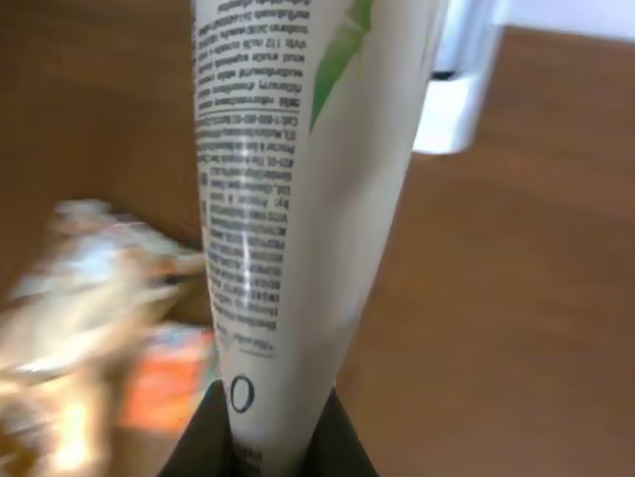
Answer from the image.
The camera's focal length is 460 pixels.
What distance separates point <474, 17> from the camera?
Roughly 0.335 meters from the viewpoint.
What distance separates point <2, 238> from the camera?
Roughly 0.421 meters from the viewpoint.
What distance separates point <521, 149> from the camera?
Roughly 0.378 meters from the viewpoint.
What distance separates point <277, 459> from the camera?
Roughly 0.064 meters from the viewpoint.
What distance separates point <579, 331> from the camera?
Roughly 0.326 meters from the viewpoint.
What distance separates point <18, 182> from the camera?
Roughly 0.443 meters from the viewpoint.
